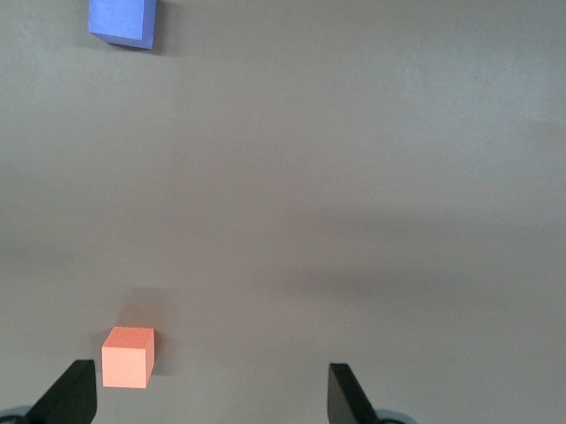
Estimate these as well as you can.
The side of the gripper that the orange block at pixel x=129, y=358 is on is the left.
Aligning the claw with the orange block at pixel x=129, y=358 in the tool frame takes 14 cm to the left and 16 cm down.
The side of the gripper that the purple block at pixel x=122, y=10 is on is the left.
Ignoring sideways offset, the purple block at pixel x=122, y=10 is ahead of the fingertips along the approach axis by 30 cm.
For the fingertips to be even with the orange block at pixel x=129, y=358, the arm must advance 36 cm.
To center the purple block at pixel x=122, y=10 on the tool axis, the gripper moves 12 cm to the left and 26 cm up.
